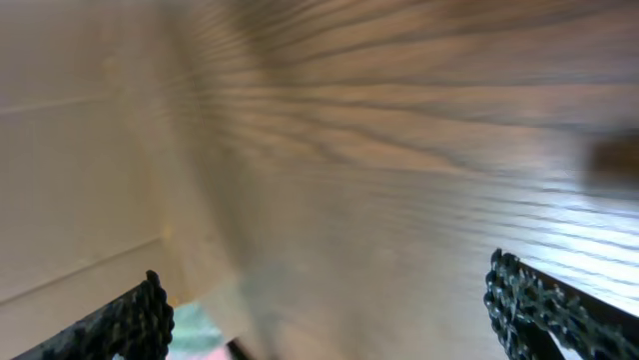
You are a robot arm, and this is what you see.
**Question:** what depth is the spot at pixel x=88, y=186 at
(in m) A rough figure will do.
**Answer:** about 0.77 meters

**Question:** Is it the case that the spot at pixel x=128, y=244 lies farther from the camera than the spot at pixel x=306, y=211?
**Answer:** yep

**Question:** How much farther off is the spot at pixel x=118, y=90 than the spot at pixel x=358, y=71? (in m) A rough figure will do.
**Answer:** about 0.62 meters

